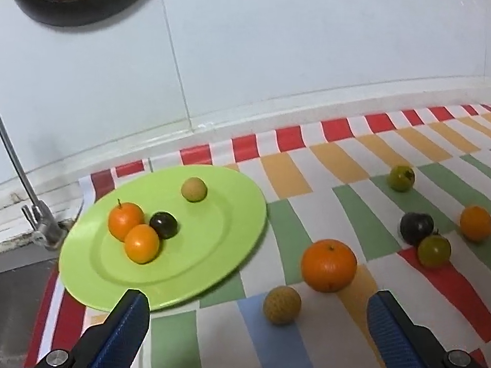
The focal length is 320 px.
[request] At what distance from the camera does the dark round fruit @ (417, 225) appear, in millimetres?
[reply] Somewhere near 241 millimetres.
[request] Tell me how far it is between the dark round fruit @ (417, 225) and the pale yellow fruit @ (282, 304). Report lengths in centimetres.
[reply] Estimated: 13.2 centimetres.
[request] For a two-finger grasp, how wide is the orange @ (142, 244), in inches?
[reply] The orange @ (142, 244): about 1.3 inches.
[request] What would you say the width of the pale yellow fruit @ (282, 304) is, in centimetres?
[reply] 2.6 centimetres wide.
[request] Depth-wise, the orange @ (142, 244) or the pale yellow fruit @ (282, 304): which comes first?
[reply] I'd say the pale yellow fruit.
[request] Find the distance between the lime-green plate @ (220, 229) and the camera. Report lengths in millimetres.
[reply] 301 millimetres or so.
